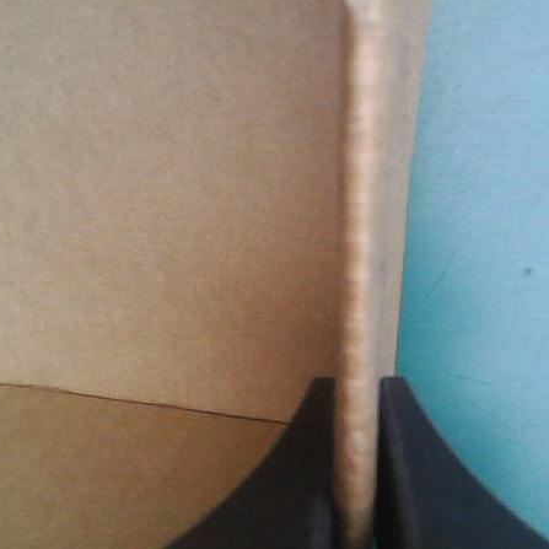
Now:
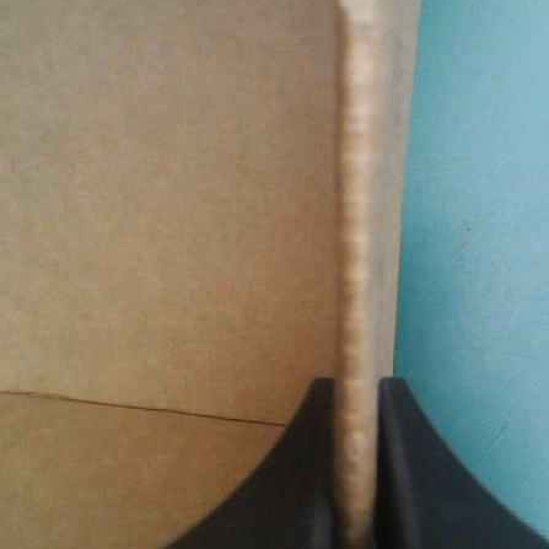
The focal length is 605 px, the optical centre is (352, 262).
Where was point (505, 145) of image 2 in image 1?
out of view
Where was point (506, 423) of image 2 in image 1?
[445, 275]
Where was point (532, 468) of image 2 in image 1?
[472, 323]
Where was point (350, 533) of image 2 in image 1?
moved
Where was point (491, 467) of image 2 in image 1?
[427, 324]
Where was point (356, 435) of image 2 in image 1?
moved
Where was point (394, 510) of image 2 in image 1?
on the gripper
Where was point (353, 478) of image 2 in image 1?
moved
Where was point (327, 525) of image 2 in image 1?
on the gripper
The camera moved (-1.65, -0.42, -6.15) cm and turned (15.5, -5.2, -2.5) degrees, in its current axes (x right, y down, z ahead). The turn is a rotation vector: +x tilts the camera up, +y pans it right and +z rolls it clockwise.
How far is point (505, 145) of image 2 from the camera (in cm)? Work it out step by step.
In image 1: out of view, so can't triangulate
Estimated depth ≈ 34.2 cm
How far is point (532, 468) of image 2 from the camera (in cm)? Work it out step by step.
In image 1: (472, 323)
Lens distortion: small
Without the rotation = (472, 323) rotated by (-15.5, 5.2, 2.5) degrees = (534, 508)
Disparity in y = 508 - 468 = 40 px
Pixels from centre = 508 - 262 = 246 px
Depth = (focal length * move down - pixels from centre * move ahead) / disparity = (605 * (-0.42) - 246 * (-6.15)) / 40 = (-254.1 - (-1512.9)) / 40 = 1258.8 / 40 = 31.5 cm
